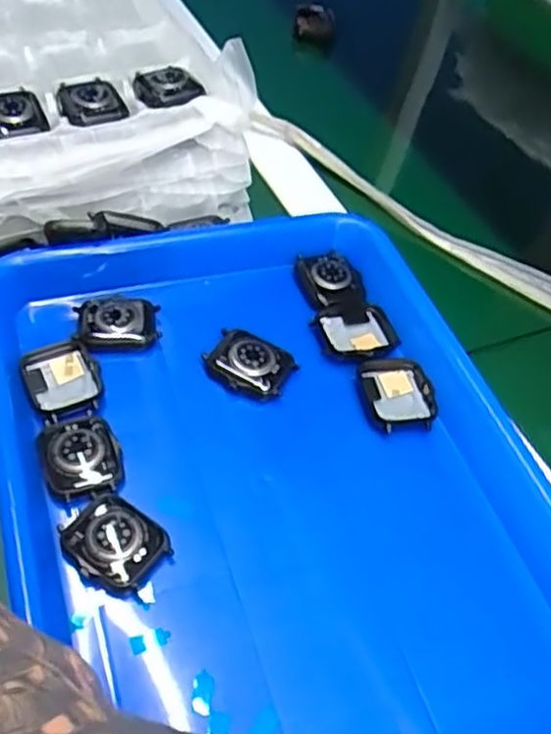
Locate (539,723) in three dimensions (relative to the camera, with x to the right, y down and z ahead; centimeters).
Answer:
(10.5, 14.3, 28.1)

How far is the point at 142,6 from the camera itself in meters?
0.535

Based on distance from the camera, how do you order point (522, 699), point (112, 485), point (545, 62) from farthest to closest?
point (545, 62) → point (112, 485) → point (522, 699)

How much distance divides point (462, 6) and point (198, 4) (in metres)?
0.336

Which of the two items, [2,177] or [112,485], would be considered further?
[2,177]

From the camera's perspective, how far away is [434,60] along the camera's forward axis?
0.979 metres

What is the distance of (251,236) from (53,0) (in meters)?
0.239

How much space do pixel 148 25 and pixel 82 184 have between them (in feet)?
0.522

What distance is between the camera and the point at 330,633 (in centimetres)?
31.3

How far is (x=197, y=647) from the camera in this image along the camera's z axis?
294 millimetres

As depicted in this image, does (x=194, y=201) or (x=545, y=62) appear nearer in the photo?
(x=194, y=201)

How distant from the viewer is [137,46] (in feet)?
1.637

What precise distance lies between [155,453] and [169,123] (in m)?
0.209

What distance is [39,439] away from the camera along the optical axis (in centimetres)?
34.5

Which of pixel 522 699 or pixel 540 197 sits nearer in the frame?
pixel 522 699

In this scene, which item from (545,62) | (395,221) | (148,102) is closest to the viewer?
(148,102)

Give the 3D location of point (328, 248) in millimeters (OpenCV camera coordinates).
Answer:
(32, -73, 452)

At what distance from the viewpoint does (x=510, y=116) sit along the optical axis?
944 mm

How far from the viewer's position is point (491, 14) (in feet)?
2.841

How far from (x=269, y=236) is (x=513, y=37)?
0.585 m

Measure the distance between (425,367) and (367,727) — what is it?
195mm

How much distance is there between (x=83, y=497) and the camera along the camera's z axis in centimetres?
32.7

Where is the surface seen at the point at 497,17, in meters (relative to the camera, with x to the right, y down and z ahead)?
(0.251, -0.398, 0.866)
